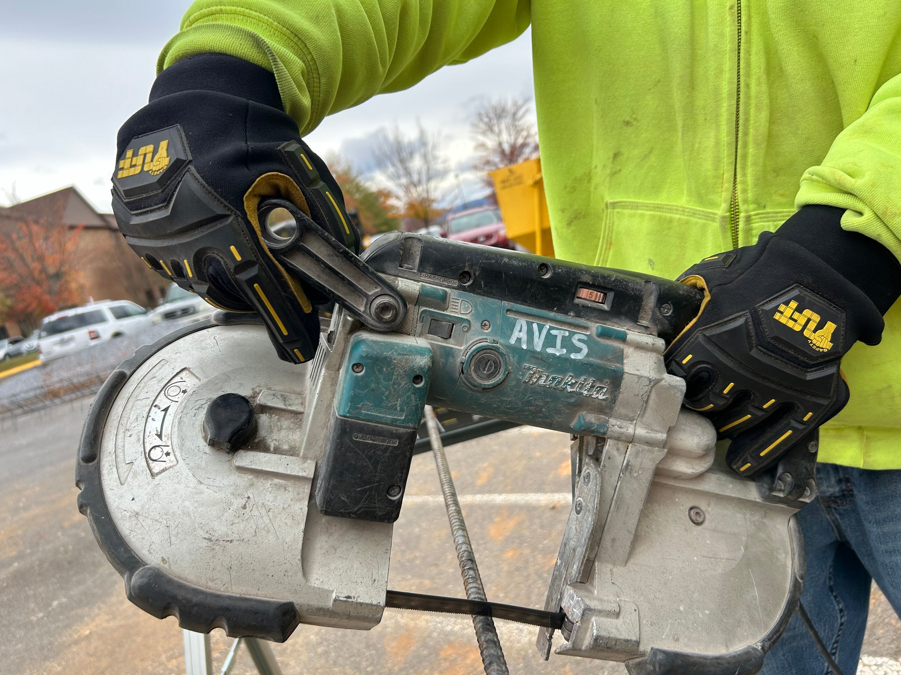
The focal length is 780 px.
Input: please estimate depth for the black work glove located at x=223, y=192
Use metres.
Output: 0.47
Input: the depth at the saw blade? Use metres.
Output: 0.58
Input: What depth would a depth sensor at the camera report for the aluminum saw wheel cover located at x=221, y=497? Use metres.
Output: 0.50
